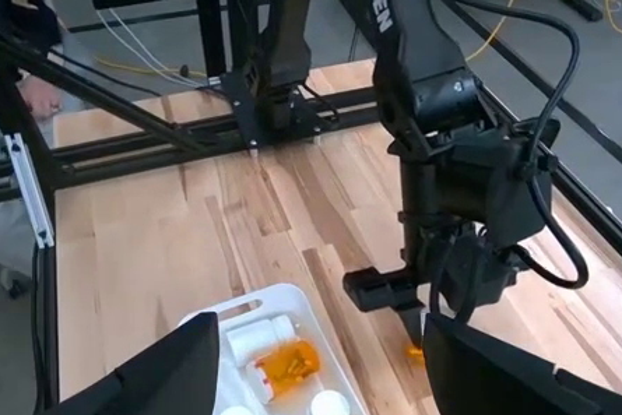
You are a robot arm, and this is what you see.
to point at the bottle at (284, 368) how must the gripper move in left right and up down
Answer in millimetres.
left: 11 mm; down: 234 mm
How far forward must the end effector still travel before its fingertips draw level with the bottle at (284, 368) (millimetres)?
320 mm
